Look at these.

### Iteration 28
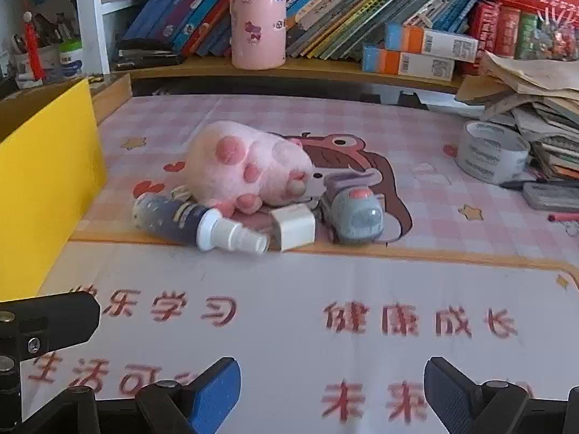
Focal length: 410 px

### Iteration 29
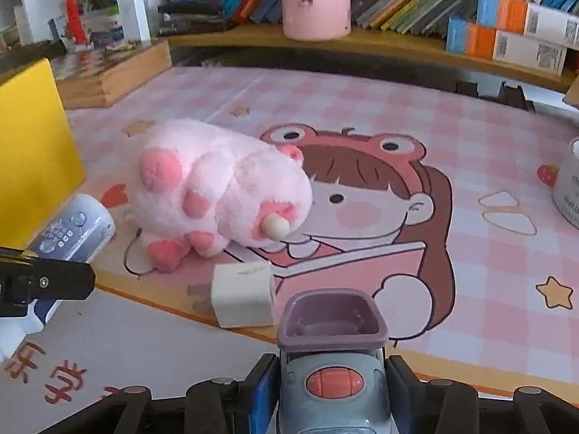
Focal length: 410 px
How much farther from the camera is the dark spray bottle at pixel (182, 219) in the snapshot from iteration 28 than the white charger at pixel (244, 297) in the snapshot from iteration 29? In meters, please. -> 0.103 m.
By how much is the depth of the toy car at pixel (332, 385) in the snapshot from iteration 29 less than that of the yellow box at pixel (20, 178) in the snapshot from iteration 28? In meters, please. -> 0.118 m.
